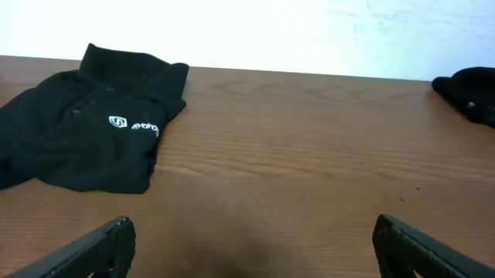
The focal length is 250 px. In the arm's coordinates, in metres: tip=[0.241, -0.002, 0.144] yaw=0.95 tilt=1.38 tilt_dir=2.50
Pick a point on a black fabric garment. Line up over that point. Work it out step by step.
Black fabric garment: at (83, 123)
Where the gripper would land: below the picture
Error right in the picture: about -0.205 m
Error up in the picture: about 0.213 m
Picture right, in the arm's axes = (cos(yaw), sin(yaw)) = (cos(0.95), sin(0.95)) = (0.582, 0.813)
Picture up, in the arm's axes = (-sin(yaw), cos(yaw)) = (-0.813, 0.582)
Move = error right * picture right + error up * picture up = -0.205 * (0.582, 0.813) + 0.213 * (-0.813, 0.582) = (-0.292, -0.043) m
Goal = tip + move = (0.241, -0.002) + (-0.292, -0.043) = (-0.051, -0.045) m
Distance to move = sqrt((-0.292)^2 + (-0.043)^2) = 0.295 m
Lined up before the move (within 0.02 m)? 0.295 >= 0.02, so no
